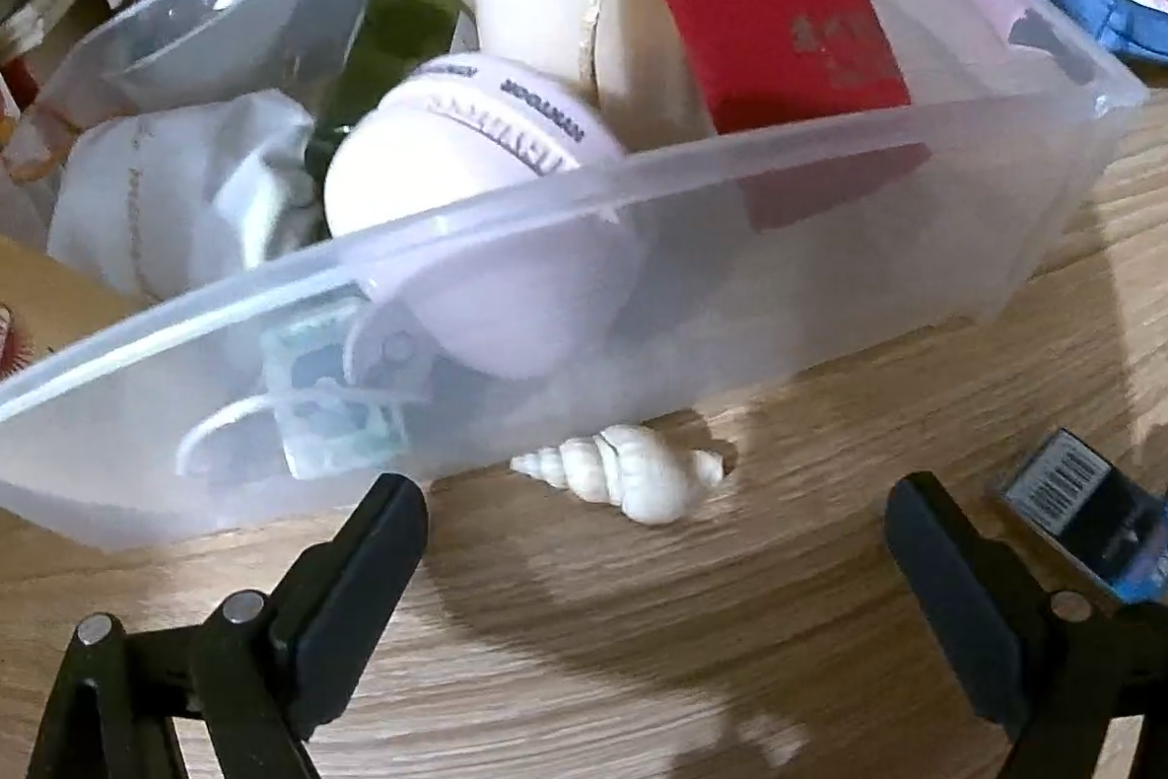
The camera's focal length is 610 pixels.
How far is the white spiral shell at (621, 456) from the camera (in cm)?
11.8
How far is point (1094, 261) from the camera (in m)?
0.154
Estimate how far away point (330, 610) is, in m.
0.068
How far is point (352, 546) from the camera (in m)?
0.081
